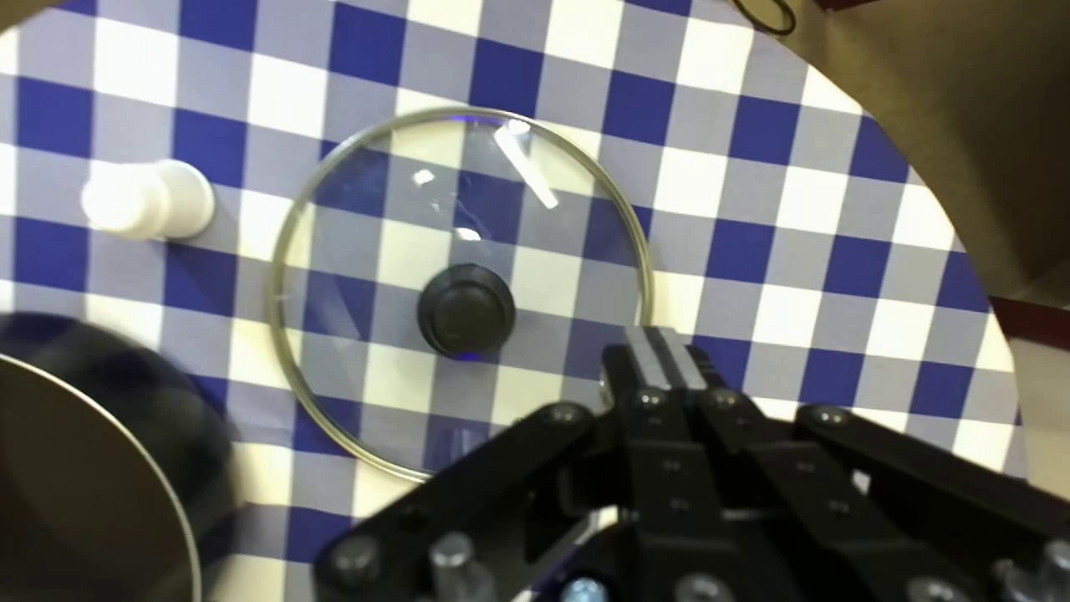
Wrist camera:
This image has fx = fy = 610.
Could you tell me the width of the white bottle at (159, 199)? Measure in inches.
1.7in.
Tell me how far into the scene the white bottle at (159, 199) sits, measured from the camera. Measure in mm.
332mm.
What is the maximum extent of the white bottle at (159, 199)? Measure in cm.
7.4cm.
